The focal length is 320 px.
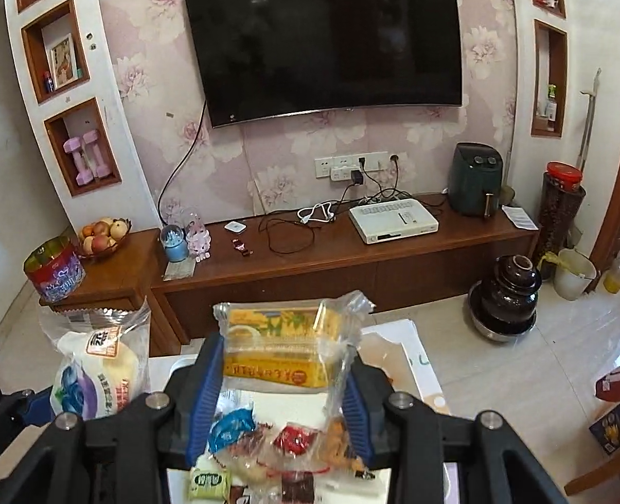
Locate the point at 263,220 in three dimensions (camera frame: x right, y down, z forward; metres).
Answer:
(-0.206, -0.143, 1.391)

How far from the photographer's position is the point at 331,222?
1.333m

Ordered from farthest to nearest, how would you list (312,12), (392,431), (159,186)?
(159,186) → (312,12) → (392,431)

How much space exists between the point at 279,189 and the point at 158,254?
23.28 inches

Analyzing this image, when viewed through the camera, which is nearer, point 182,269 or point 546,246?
point 182,269

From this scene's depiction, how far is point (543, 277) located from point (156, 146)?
2.035 metres

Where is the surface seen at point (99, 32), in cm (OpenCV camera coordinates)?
(-73.6, -81.9, 74.1)

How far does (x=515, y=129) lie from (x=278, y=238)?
1314mm

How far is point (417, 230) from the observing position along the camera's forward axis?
1190mm

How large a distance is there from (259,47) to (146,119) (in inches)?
21.23

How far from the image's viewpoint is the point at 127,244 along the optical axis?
1.144 metres

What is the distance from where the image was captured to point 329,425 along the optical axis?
0.346m

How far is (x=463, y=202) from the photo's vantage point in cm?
127.8

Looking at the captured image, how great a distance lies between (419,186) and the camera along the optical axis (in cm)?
145.2

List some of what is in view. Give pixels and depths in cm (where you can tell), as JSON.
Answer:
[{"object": "wall TV", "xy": [328, 42], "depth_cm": 97.5}, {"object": "wooden TV cabinet", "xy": [379, 258], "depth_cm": 115.4}, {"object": "floor", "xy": [492, 367], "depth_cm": 107.6}, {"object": "blueberry bread", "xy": [102, 377]}]

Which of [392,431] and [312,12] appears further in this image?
[312,12]

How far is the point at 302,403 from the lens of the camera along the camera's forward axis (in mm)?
410

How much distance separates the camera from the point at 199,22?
2.797 feet
